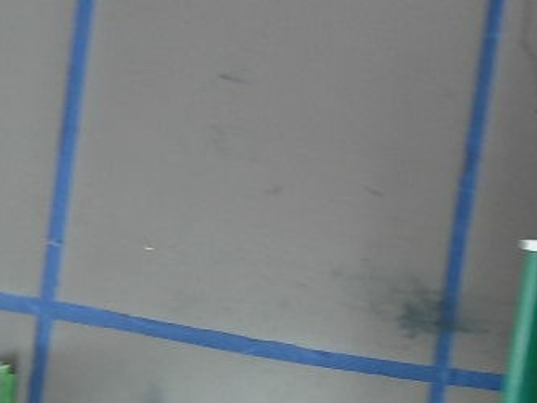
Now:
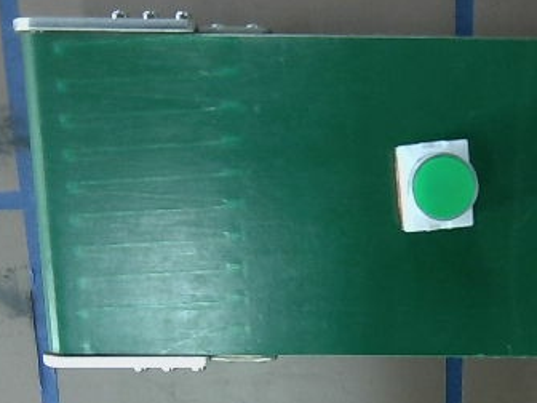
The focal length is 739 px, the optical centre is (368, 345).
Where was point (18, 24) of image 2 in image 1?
[529, 245]
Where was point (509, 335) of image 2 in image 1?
out of view
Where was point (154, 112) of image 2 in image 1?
out of view
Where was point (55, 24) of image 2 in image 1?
out of view
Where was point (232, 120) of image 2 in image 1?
out of view
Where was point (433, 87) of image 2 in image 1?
out of view
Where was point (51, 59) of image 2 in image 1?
out of view
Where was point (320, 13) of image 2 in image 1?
out of view
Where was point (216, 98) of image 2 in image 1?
out of view
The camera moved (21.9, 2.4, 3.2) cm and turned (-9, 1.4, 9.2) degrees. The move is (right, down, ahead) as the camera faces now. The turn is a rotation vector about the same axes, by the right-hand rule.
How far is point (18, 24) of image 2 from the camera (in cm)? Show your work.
Match in image 1: (529, 245)
Lens distortion: small
Without the rotation = (529, 245) rotated by (9, -1.4, -9.2) degrees = (488, 100)
Parallax in x = 488 - 18 = 470 px
Pixels from centre = 488 - 368 = 120 px
Depth = (focal length * move right - pixels from centre * move ahead) / parallax = (739 * 21.9 - 120 * 3.2) / 470 = (16184.1 - 384) / 470 = 15800.1 / 470 = 33.6 cm
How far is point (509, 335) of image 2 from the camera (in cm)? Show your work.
Match in image 1: out of view, so can't triangulate
Estimated depth ~ 36.8 cm
